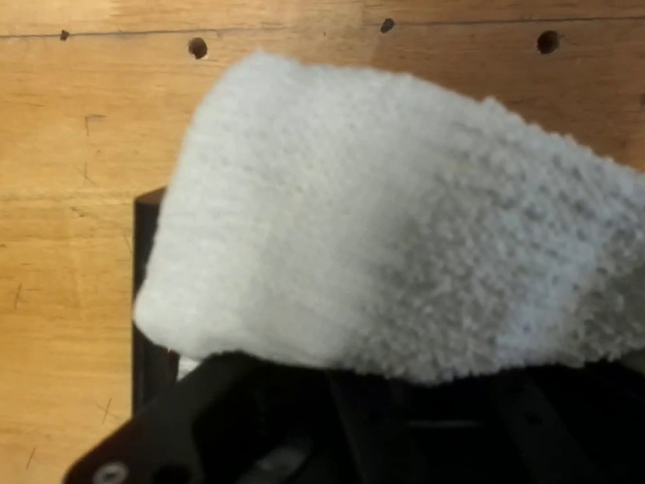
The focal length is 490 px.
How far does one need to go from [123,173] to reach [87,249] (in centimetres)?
5.0

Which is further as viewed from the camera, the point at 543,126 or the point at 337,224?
the point at 543,126

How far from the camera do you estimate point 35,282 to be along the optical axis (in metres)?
0.274

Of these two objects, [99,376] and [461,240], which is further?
[99,376]

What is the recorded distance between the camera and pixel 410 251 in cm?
10.4

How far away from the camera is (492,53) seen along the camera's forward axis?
228mm

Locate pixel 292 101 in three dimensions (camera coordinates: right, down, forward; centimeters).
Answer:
(-0.7, -3.2, 11.3)

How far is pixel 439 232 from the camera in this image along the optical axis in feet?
0.338

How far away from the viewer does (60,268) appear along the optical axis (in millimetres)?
271

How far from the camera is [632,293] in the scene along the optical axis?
0.110 m

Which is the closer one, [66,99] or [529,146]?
[529,146]

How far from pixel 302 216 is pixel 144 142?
0.173 meters

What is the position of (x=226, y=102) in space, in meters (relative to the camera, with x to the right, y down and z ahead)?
(-0.023, -0.033, 0.114)

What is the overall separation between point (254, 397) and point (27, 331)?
0.243 metres

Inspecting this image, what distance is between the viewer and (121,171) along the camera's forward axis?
254 mm

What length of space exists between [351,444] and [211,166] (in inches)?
2.66

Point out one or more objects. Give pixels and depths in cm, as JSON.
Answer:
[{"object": "cloth", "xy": [308, 214], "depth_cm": 10.8}]

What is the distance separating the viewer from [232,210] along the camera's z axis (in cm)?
11.2
